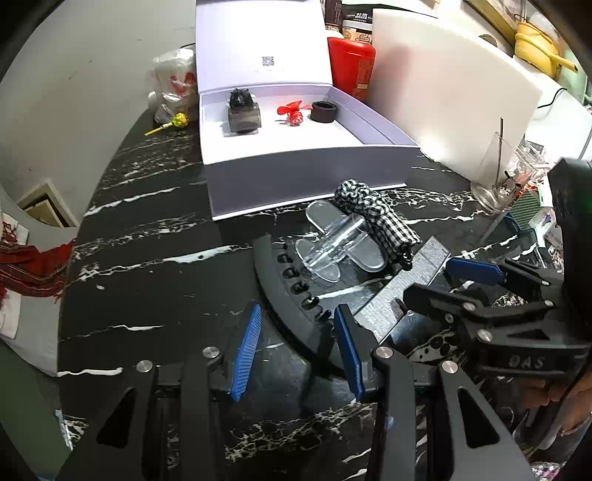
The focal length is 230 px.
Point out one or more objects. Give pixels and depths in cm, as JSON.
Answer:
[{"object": "counter", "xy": [148, 296], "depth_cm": 14.5}, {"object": "open box", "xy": [310, 166], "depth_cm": 18.4}]

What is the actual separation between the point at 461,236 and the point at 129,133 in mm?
561

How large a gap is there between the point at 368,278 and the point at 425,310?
59 mm

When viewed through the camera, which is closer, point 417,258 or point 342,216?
point 417,258

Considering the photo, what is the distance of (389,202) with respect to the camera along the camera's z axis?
0.751 ft

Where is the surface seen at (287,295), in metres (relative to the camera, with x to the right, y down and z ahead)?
(-0.005, 0.029, 0.142)

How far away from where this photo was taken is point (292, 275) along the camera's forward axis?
161mm

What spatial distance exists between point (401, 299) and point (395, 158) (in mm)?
149

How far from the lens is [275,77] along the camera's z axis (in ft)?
0.93

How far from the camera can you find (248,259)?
0.17 meters

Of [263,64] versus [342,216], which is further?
[263,64]

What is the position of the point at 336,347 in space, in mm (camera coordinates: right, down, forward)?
(25, 58, 126)

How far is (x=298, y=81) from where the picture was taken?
0.30 meters

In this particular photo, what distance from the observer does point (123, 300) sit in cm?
13.9

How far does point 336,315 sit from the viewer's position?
11.1 cm

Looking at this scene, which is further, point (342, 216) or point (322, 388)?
point (342, 216)

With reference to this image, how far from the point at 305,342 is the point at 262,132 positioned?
10.99 inches

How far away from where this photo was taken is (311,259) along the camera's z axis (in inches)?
6.54
